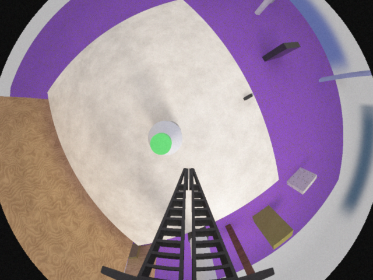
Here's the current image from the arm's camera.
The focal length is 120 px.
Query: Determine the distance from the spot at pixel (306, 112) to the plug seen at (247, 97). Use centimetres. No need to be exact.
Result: 192
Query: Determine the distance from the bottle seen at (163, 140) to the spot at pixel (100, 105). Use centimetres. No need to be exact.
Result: 32
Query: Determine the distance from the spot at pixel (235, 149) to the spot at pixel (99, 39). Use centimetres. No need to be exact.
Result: 66
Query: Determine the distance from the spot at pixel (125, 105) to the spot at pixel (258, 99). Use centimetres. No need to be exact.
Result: 133
